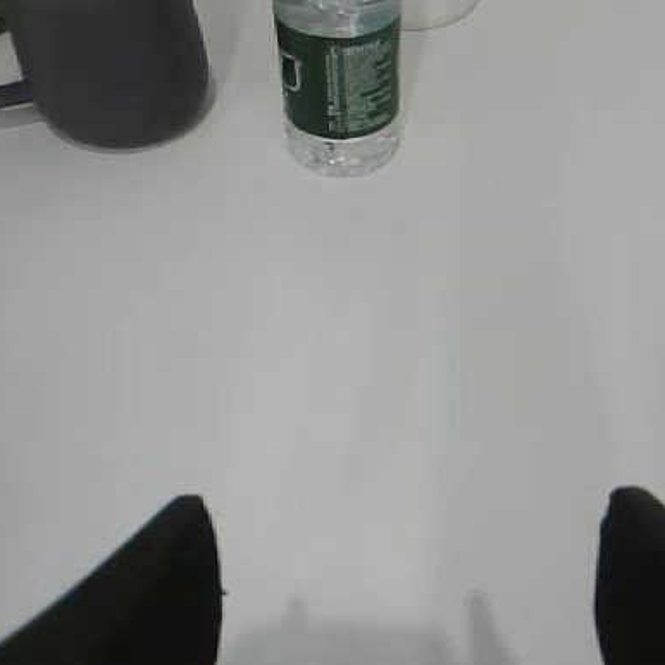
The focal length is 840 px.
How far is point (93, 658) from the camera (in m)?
0.078
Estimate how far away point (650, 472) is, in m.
0.319
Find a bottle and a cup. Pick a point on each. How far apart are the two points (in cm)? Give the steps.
Bottle: pixel (340, 43), depth: about 35.7 cm
Cup: pixel (114, 69), depth: about 38.5 cm
Difference in the image plane: about 10.4 cm
Depth difference = 38.5 - 35.7 = 2.8 cm
Distance = sqrt(difference in the image plane^2 + depth difference^2) = sqrt(10.4^2 + 2.8^2) = 10.8 cm
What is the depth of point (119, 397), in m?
0.333
